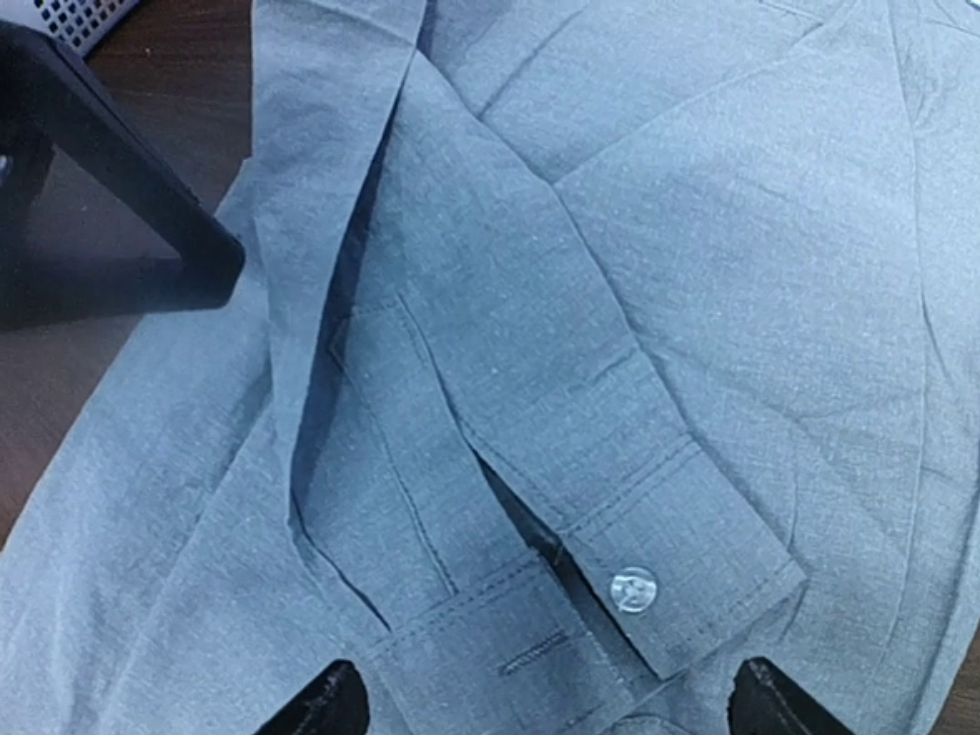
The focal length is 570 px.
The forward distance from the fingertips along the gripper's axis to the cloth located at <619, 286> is 4 in.
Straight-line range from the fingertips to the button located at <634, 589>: 2 in.
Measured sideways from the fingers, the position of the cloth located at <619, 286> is 1 in right.
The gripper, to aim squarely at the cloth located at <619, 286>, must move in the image up.
